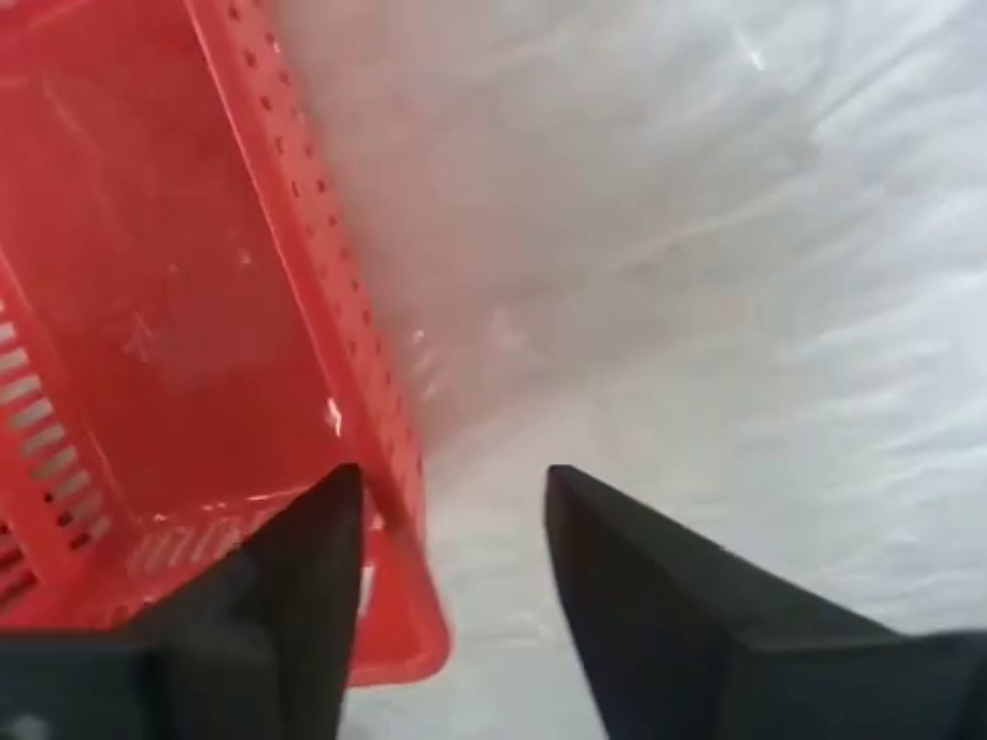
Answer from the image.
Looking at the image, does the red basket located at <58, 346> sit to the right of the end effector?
Nope
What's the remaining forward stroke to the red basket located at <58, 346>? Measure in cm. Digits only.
8.8
